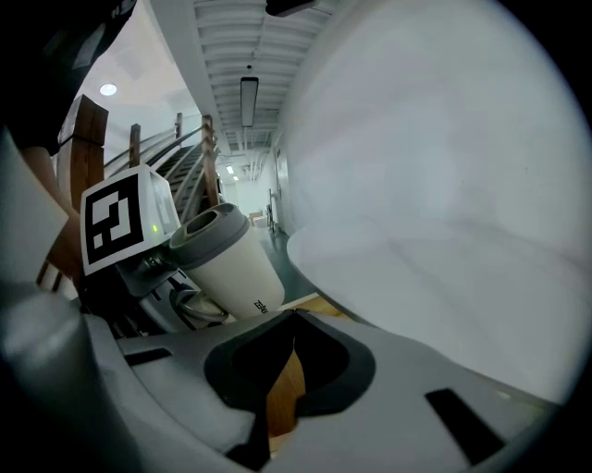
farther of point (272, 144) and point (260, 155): point (260, 155)
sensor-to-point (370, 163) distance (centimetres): 74
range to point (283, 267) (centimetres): 178
